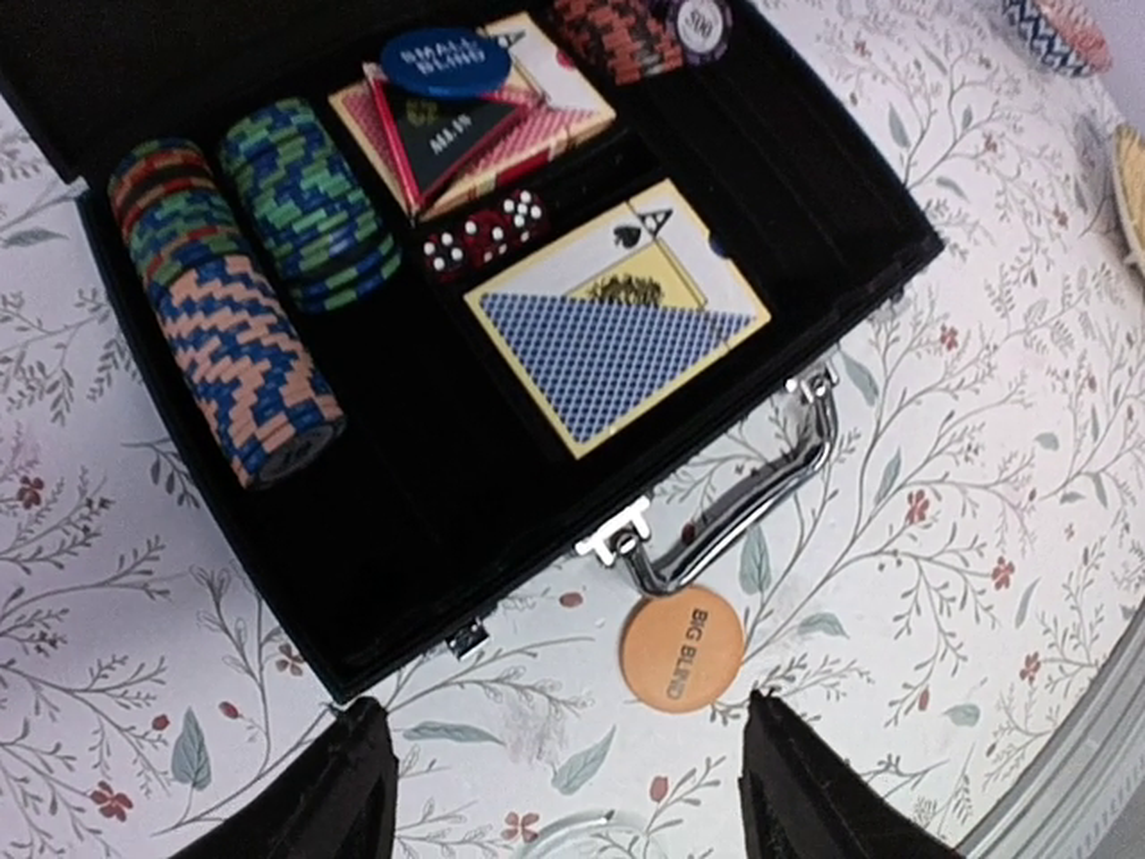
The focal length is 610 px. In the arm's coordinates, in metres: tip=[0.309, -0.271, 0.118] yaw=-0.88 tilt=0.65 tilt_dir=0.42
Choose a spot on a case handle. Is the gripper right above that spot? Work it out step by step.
Case handle: at (621, 537)
Spot straight below the gripper: (504, 628)
Error right in the picture ≈ 0.035 m
Error up in the picture ≈ 0.032 m
Picture right, in the arm's axes = (cos(yaw), sin(yaw)) = (cos(-0.88), sin(-0.88)) = (0.637, -0.771)
Picture up, in the arm's axes = (-sin(yaw), cos(yaw)) = (0.771, 0.637)
Move = error right × picture right + error up × picture up = 0.035 × (0.637, -0.771) + 0.032 × (0.771, 0.637) = (0.047, -0.007) m
Goal = tip + move = (0.309, -0.271) + (0.047, -0.007) = (0.356, -0.278) m
Distance to move = √(0.047² + (-0.007)²) = 0.048 m
Lined up (within 0.02 m)? 0.048 ≥ 0.02, so no
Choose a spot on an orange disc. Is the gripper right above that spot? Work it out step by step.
Orange disc: at (682, 648)
Spot straight below the gripper: (504, 628)
Error right in the picture ≈ 0.065 m
Error up in the picture ≈ -0.009 m
Picture right, in the arm's axes = (cos(yaw), sin(yaw)) = (cos(-0.88), sin(-0.88)) = (0.637, -0.771)
Picture up, in the arm's axes = (-sin(yaw), cos(yaw)) = (0.771, 0.637)
Move = error right × picture right + error up × picture up = 0.065 × (0.637, -0.771) + (-0.009) × (0.771, 0.637) = (0.034, -0.056) m
Goal = tip + move = (0.309, -0.271) + (0.034, -0.056) = (0.343, -0.327) m
Distance to move = √(0.034² + (-0.056)²) = 0.066 m
Lined up (within 0.02 m)? 0.066 ≥ 0.02, so no
